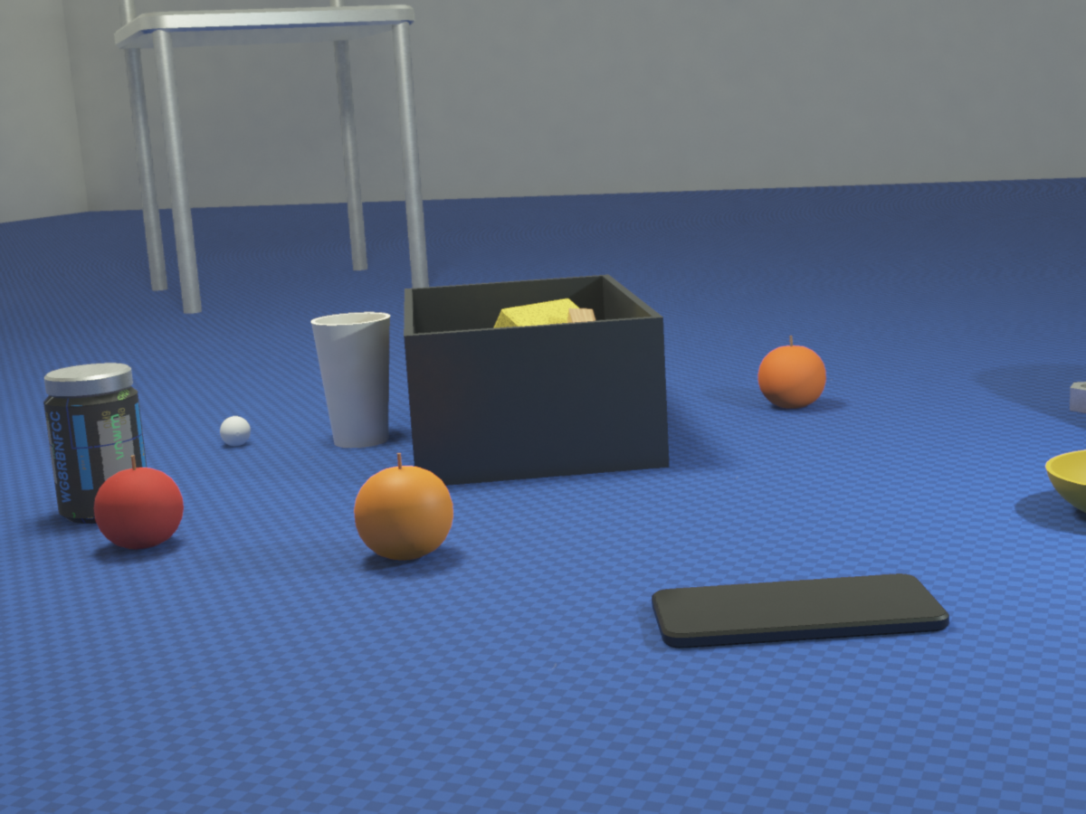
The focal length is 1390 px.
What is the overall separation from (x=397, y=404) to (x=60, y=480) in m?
0.430

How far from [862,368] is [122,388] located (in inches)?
30.11

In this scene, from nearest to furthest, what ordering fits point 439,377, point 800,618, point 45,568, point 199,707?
1. point 199,707
2. point 800,618
3. point 45,568
4. point 439,377

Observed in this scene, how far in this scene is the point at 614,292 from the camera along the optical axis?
128.6cm

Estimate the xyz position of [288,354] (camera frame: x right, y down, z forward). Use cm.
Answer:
(-31.9, -6.5, 174.5)

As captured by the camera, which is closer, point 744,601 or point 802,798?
point 802,798

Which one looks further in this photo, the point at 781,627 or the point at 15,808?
the point at 781,627

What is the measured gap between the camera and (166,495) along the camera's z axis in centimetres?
95.2

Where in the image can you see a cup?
(355,375)

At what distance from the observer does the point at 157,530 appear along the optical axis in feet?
3.112

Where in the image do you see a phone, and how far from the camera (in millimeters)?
(796,610), 755 millimeters

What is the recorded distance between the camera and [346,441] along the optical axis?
4.030ft

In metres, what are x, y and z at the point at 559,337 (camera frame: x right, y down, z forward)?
(0.013, -0.053, 1.070)

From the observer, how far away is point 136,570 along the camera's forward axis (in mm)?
921

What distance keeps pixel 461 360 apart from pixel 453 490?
0.100 m

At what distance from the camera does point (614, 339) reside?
3.524 feet

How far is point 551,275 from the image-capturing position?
2415 mm

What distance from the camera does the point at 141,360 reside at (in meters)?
1.770

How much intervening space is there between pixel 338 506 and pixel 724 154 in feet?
11.603
